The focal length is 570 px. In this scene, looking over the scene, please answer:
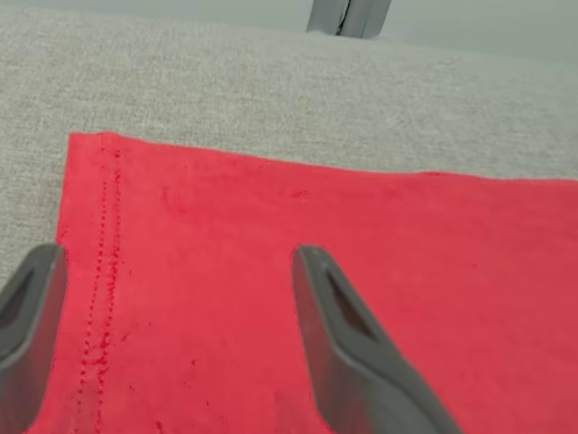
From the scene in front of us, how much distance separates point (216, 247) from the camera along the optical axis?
16.7cm

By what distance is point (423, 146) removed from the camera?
0.769 ft

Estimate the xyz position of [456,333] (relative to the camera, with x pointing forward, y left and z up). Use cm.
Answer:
(16.7, -4.5, -3.2)

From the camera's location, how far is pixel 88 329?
5.45 inches

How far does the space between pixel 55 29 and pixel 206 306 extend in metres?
0.18

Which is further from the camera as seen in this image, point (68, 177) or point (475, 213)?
point (475, 213)

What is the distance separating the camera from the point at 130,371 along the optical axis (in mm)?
134

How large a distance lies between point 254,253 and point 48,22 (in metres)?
0.18

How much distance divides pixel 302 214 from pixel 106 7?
1.548ft

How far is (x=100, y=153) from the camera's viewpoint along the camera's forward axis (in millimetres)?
184

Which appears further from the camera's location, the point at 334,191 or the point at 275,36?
the point at 275,36

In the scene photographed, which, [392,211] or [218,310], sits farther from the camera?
[392,211]

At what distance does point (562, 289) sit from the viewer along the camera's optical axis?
7.26 inches

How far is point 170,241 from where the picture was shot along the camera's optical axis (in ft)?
0.54

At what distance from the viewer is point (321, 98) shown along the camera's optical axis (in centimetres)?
24.9

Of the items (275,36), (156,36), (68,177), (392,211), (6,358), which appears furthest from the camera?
(275,36)

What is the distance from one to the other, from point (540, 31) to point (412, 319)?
0.57 metres

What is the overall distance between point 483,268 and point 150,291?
0.10 m

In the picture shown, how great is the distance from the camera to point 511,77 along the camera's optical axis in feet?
0.99

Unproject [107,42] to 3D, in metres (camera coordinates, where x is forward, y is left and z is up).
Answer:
(0.260, 0.085, 0.085)

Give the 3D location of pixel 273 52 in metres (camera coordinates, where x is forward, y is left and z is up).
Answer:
(0.283, 0.007, 0.081)

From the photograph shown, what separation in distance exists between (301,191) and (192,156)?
39mm

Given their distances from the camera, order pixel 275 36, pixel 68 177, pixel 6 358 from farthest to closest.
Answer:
pixel 275 36, pixel 68 177, pixel 6 358
